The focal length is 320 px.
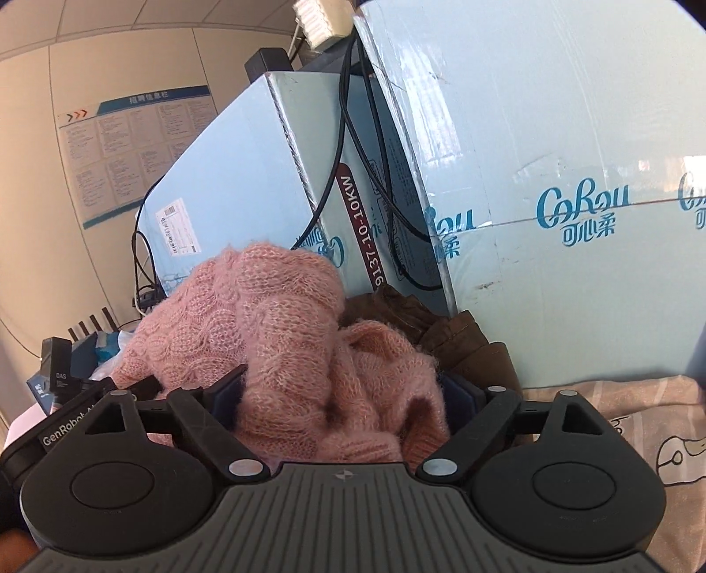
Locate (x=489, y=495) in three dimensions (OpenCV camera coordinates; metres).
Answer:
(0.026, 0.035, 0.046)

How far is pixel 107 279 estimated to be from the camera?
5.057ft

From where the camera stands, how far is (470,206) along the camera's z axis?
160 millimetres

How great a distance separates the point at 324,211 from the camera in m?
0.23

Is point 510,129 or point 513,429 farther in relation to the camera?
point 510,129

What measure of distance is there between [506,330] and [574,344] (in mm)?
46

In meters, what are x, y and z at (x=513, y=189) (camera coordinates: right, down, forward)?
(0.087, -0.053, 0.146)

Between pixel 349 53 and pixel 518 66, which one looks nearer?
pixel 518 66

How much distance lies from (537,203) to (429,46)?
100mm

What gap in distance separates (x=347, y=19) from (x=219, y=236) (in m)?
0.26

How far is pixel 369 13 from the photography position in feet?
0.44

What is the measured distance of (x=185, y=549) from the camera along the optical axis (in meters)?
0.03

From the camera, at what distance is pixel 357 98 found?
23.1 centimetres

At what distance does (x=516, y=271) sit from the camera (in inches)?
6.39

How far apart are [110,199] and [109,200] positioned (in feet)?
0.04

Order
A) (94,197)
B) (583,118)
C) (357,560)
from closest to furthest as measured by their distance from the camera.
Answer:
(357,560) → (583,118) → (94,197)

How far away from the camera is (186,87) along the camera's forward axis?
185.6cm
